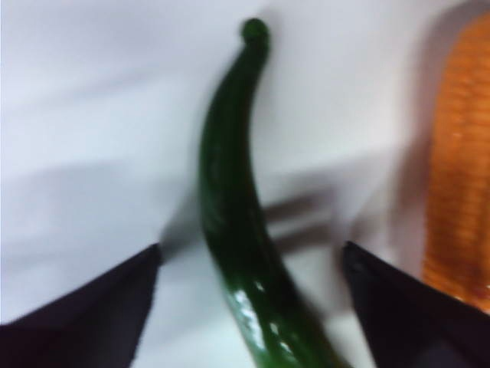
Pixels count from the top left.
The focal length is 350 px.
What's the hand-relative offset to the cucumber at pixel column 233, row 199? No need to be exact.
Answer: 1 centimeter left, then 3 centimeters up, then 1 centimeter back.
